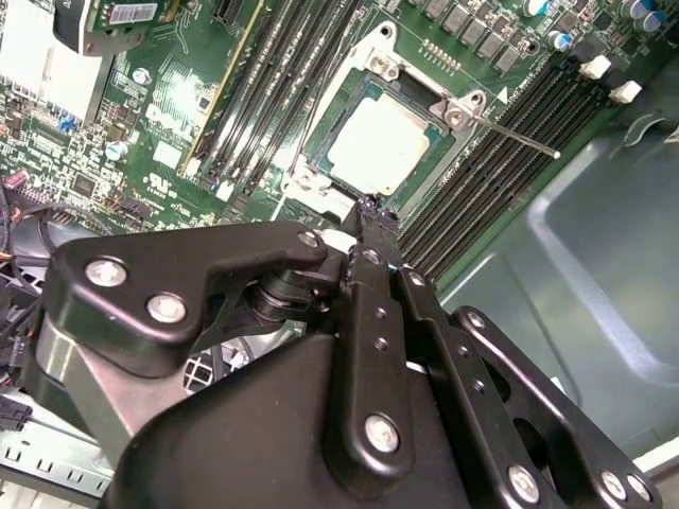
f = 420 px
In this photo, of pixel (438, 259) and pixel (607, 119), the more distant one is pixel (438, 259).
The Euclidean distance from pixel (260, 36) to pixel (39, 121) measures 13.4 centimeters.
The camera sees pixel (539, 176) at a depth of 22.9 centimeters.
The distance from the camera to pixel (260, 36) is 19.4 centimeters.
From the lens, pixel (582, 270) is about 18.6 centimeters away.
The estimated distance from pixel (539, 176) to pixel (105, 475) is 31.6 centimeters.
